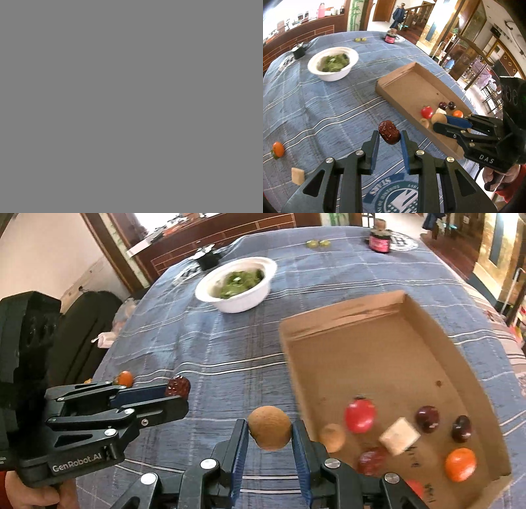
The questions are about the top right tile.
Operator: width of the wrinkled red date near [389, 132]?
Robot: 21 millimetres
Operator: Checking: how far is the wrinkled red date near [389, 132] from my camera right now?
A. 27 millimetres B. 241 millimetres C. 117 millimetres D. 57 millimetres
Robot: C
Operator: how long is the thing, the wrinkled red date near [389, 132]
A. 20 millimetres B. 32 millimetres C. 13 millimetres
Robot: B
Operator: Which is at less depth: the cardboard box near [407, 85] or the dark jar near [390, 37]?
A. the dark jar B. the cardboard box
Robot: B
